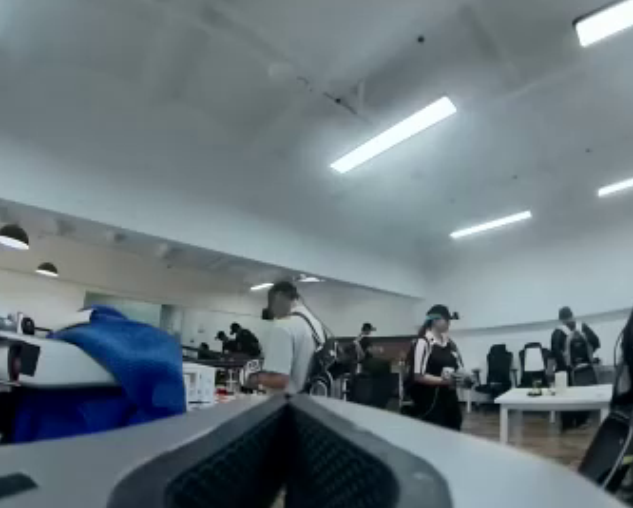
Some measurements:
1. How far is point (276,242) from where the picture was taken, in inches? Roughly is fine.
143 inches
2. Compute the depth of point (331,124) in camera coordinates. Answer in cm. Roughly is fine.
328 centimeters
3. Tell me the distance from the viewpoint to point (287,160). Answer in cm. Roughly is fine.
392 centimeters
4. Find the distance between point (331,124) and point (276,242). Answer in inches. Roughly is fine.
64 inches
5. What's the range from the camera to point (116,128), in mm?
2479 millimeters
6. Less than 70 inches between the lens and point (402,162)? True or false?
false
